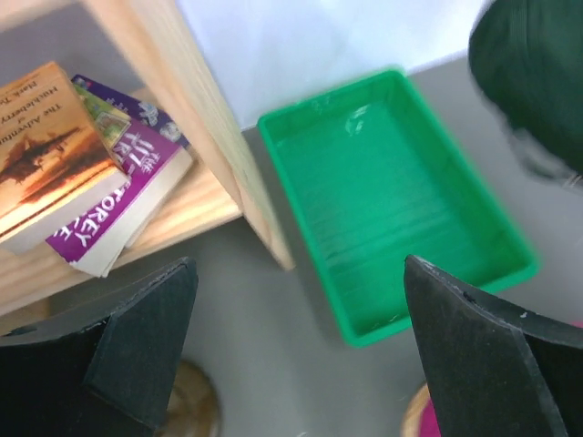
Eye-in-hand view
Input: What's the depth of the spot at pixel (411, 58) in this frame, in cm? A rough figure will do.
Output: 62 cm.
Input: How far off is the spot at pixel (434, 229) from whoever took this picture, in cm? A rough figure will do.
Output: It's 51 cm away.
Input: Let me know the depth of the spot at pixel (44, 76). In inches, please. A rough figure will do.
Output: Approximately 14 in.
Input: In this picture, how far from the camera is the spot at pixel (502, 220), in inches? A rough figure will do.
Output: It's about 17 in away.
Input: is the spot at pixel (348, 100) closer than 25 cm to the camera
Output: nope
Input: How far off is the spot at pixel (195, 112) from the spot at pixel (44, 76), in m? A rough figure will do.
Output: Just about 0.24 m.
